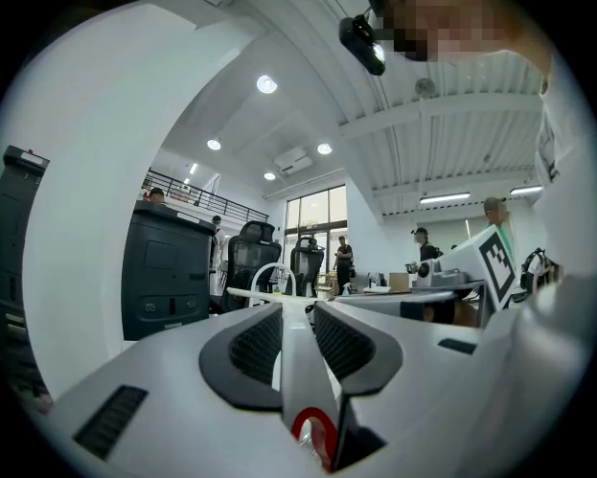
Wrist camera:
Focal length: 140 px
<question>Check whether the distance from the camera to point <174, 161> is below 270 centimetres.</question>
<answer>no</answer>
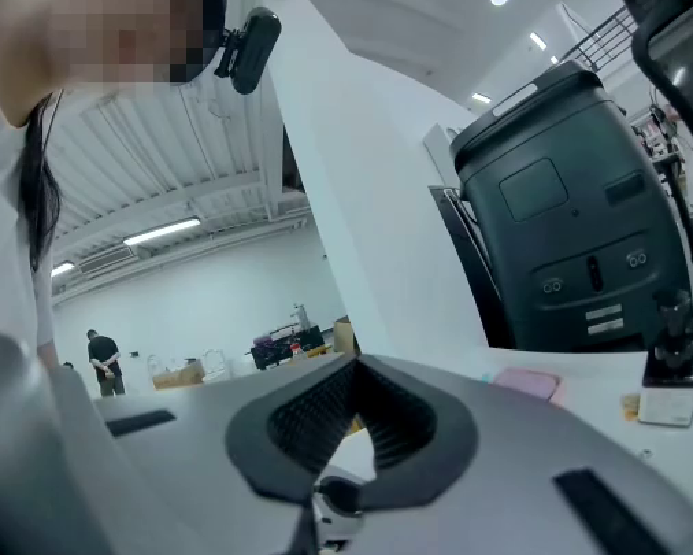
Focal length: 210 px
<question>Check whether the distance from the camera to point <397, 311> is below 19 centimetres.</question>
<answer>no</answer>
